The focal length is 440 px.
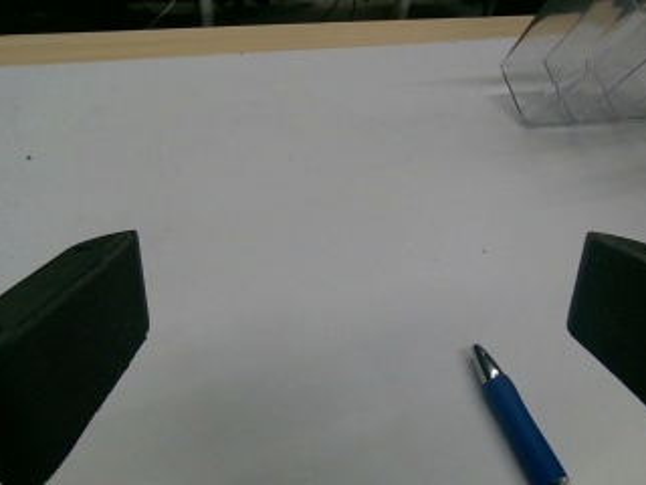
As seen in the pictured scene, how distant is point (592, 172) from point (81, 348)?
0.32m

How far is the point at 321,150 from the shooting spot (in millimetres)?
276

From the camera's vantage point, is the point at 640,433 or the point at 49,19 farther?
the point at 49,19

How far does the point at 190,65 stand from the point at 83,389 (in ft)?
1.01

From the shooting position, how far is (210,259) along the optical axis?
20.9 centimetres

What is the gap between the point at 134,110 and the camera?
283mm

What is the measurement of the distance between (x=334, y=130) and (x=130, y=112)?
0.13 m

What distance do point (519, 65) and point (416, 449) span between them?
28.0 centimetres

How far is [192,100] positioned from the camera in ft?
0.98

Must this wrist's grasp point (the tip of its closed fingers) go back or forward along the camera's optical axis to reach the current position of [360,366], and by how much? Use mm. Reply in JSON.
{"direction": "forward", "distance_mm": 69}

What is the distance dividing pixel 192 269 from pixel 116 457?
8.2cm

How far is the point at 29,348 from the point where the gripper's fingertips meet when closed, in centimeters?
7.4

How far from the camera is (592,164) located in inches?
11.69

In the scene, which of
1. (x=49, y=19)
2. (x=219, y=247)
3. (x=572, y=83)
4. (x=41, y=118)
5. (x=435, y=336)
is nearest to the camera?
(x=435, y=336)

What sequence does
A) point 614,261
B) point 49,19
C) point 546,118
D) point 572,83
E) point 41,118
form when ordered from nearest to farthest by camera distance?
point 614,261
point 41,118
point 572,83
point 546,118
point 49,19

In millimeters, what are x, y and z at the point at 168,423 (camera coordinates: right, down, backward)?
(-56, 66, -159)

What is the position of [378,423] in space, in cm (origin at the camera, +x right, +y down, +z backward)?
(2.1, 6.9, -16.6)

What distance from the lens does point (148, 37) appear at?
15.31 inches

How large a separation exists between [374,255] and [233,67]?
0.660 ft

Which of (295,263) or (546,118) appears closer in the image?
(295,263)

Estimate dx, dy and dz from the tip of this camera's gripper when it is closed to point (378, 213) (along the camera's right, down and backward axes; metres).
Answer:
(0.019, -0.018, -0.131)

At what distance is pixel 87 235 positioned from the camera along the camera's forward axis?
0.695 ft

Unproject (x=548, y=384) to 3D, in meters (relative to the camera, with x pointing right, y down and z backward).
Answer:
(0.096, 0.060, -0.184)

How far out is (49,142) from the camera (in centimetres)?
25.4

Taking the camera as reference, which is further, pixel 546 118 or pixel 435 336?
pixel 546 118

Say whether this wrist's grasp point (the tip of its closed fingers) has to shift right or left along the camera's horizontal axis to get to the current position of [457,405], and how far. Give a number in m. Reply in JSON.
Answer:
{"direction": "right", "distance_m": 0.042}

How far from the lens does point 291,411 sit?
16.6 centimetres
